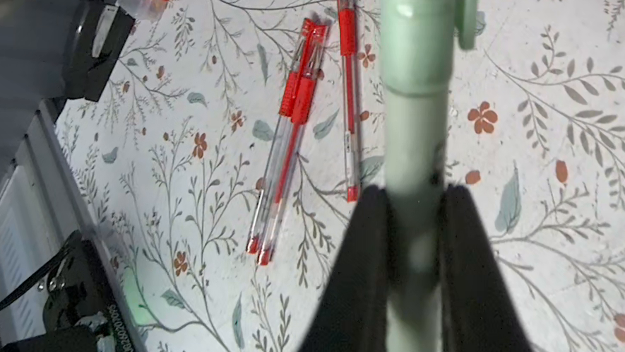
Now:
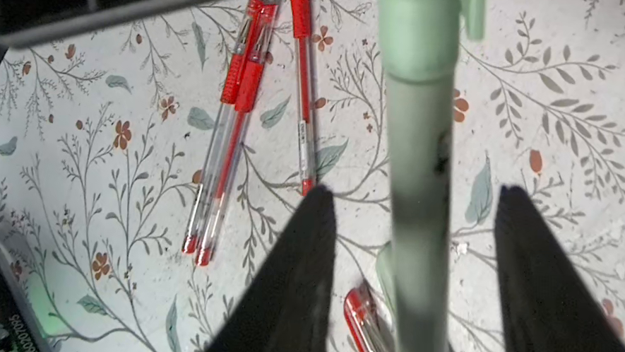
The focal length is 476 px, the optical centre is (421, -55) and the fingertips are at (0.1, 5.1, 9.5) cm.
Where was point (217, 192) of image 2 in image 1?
[276, 198]
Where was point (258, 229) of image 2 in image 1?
[311, 233]
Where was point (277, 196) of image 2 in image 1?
[326, 203]
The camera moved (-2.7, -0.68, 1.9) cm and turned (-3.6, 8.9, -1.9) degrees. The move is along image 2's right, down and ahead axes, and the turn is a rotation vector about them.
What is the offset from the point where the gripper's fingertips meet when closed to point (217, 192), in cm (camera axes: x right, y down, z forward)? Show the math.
Same point in image 1: (276, 198)
Lens distortion: small
Corrected for the turn = (276, 198) rotated by (3.6, -8.9, 1.9) degrees = (188, 169)
Parallax in x = 188 − 217 = -29 px
Pixels from centre = 188 − 421 = -233 px
Depth = (focal length × move right − pixels from centre × move ahead) / parallax = (476 × (-2.7) − (-233) × 1.9) / (-29) = (-1285.2 − (-442.7)) / (-29) = -842.5 / (-29) = 29.1 cm
Right of the camera ≈ -12.5 cm
Down from the camera ≈ 14.2 cm
Offset = (right, down, depth) − fingertips = (-12.5, 14.2, 29.1) − (0.1, 5.1, 9.5) = (-12.6, 9.1, 19.6) cm
Is that point where the fingertips would close? no
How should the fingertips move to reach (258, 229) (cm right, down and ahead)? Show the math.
Same point in image 1: (311, 233)
Lens distortion: small
Corrected for the turn = (311, 233) rotated by (3.6, -8.9, 1.9) degrees = (226, 202)
Parallax in x = 226 − 258 = -32 px
Pixels from centre = 226 − 421 = -195 px
Depth = (focal length × move right − pixels from centre × move ahead) / parallax = (476 × (-2.7) − (-195) × 1.9) / (-32) = (-1285.2 − (-370.5)) / (-32) = -914.7 / (-32) = 28.6 cm
Right of the camera ≈ -9.8 cm
Down from the camera ≈ 16.0 cm
Offset = (right, down, depth) − fingertips = (-9.8, 16.0, 28.6) − (0.1, 5.1, 9.5) = (-9.9, 10.9, 19.1) cm
Is that point where the fingertips would close? no
